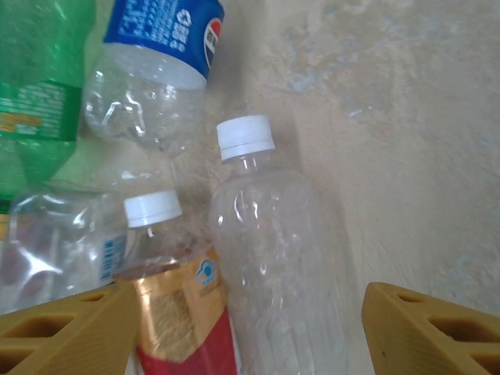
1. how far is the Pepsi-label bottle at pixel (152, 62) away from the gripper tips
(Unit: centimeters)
About 11.8cm from the Pepsi-label bottle at pixel (152, 62).
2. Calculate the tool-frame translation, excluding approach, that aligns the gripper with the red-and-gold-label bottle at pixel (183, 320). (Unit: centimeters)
You'd move 3.4cm to the left and 6.0cm down.
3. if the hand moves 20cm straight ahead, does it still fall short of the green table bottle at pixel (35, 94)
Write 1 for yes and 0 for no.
0
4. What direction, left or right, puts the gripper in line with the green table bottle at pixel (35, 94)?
Easy: left.
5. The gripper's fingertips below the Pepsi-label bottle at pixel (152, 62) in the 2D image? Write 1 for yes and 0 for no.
1.
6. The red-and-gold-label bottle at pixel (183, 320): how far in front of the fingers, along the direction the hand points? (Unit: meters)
Roughly 0.040m ahead of the tips.
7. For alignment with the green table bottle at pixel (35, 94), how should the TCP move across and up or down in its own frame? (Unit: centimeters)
The gripper should go 10.8cm to the left and 4.5cm up.
